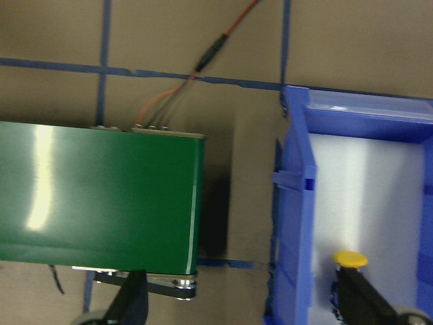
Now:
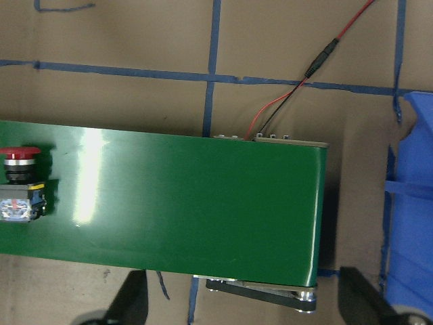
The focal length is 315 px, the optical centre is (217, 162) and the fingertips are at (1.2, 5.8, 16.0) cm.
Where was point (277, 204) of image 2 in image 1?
[156, 194]
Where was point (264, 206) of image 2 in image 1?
[142, 196]
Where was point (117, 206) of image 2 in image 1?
out of view
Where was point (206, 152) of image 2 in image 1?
[82, 142]
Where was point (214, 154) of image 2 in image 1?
[90, 144]
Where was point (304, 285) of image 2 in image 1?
[182, 273]
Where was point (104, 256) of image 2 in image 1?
out of view
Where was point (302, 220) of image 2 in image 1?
[180, 209]
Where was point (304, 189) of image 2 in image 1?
[182, 179]
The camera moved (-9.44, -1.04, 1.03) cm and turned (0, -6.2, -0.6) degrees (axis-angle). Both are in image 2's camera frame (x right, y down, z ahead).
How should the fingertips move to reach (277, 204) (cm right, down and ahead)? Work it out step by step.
Match in image 1: (156, 194)
Lens distortion: small
Corrected for the turn = (156, 194) rotated by (0, 6.2, 0.6) degrees = (190, 193)
Disparity in x = 190 − 277 = -87 px
Pixels from centre = 190 − 217 = -27 px
Depth = (focal length × move right − pixels from centre × move ahead) ÷ disparity = (315 × (-9.44) − (-27) × 1.03) ÷ (-87) = (-2973.6 − (-27.81)) ÷ (-87) = -2945.79 ÷ (-87) = 33.9 cm
Right of the camera = (x − centre x) × depth ÷ focal length = (277 − 217) × 33.9 ÷ 315 = 6.5 cm
Down from the camera = (y − centre y) × depth ÷ focal length = (204 − 162) × 33.9 ÷ 315 = 4.5 cm
Offset = (right, down, depth) − fingertips = (6.5, 4.5, 33.9) − (1.2, 5.8, 16.0) = (5.3, -1.3, 17.9) cm
Is that point where the fingertips would close? no
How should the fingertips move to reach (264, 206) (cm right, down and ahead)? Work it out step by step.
Match in image 1: (142, 196)
Lens distortion: small
Corrected for the turn = (142, 196) rotated by (0, 6.2, 0.6) degrees = (177, 195)
Disparity in x = 177 − 264 = -87 px
Pixels from centre = 177 − 217 = -40 px
Depth = (focal length × move right − pixels from centre × move ahead) ÷ disparity = (315 × (-9.44) − (-40) × 1.03) ÷ (-87) = (-2973.6 − (-41.2)) ÷ (-87) = -2932.4 ÷ (-87) = 33.7 cm
Right of the camera = (x − centre x) × depth ÷ focal length = (264 − 217) × 33.7 ÷ 315 = 5.0 cm
Down from the camera = (y − centre y) × depth ÷ focal length = (206 − 162) × 33.7 ÷ 315 = 4.7 cm
Offset = (right, down, depth) − fingertips = (5.0, 4.7, 33.7) − (1.2, 5.8, 16.0) = (3.8, -1.1, 17.7) cm
Is that point where the fingertips would close? no
